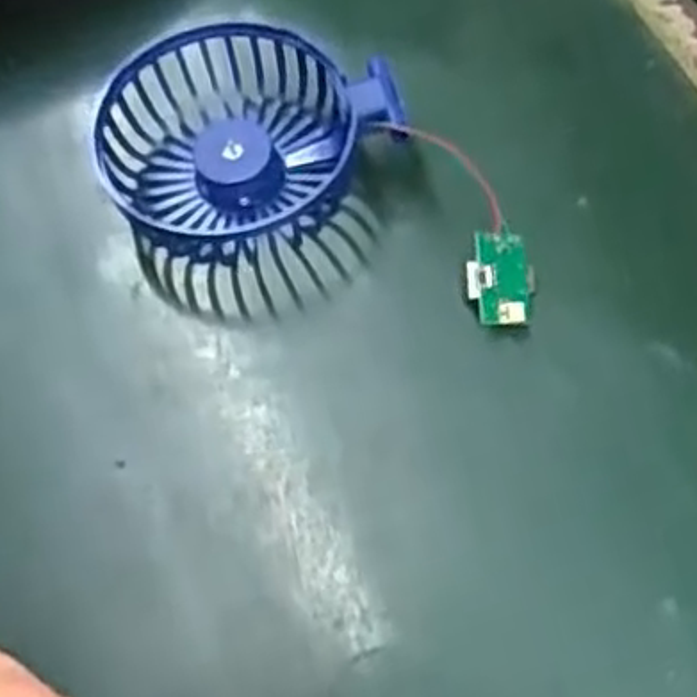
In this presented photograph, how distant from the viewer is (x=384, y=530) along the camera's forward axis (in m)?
0.35

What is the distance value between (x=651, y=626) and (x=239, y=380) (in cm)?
15.5

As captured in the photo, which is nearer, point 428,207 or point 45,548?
point 45,548

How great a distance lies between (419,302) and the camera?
0.38 metres

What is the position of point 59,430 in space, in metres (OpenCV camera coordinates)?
(-0.093, 0.027, 0.372)

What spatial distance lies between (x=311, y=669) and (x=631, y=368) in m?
0.14

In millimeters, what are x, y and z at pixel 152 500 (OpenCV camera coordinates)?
(-61, 48, 358)

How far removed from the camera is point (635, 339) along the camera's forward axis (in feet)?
1.21

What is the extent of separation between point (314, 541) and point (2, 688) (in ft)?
0.32

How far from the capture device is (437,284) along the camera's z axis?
0.38 metres

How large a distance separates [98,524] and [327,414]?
79 mm

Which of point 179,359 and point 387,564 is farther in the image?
point 179,359

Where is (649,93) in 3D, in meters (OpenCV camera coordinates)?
(0.114, -0.097, 0.412)

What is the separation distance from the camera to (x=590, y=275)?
382 millimetres

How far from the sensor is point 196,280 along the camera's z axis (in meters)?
0.39

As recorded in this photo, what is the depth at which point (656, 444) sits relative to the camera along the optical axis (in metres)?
0.35

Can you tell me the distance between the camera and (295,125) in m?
0.42

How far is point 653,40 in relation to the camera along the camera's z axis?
1.387ft

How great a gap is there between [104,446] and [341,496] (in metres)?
0.08

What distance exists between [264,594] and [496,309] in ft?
0.39
